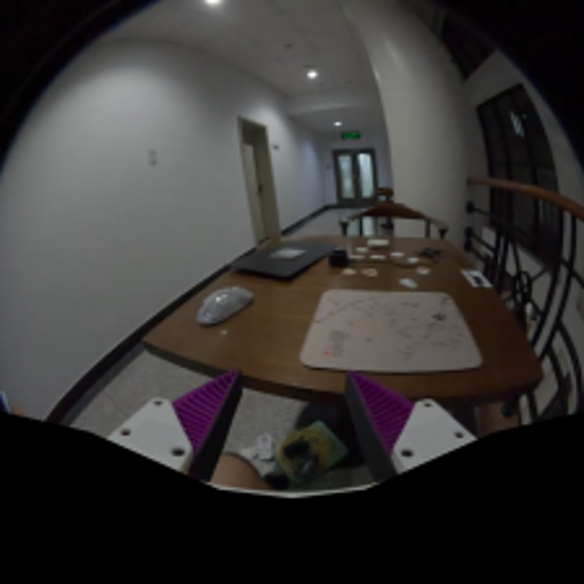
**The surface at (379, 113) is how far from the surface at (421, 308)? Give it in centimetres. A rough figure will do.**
Roughly 497 cm.

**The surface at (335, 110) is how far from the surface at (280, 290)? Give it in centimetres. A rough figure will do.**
Roughly 471 cm.

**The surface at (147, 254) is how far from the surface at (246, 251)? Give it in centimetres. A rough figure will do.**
Roughly 154 cm.

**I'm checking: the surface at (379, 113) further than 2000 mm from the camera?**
yes

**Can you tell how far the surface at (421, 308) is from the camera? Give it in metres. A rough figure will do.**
Somewhere near 0.34 m.

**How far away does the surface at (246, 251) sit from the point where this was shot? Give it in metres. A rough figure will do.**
About 2.95 m from the camera.

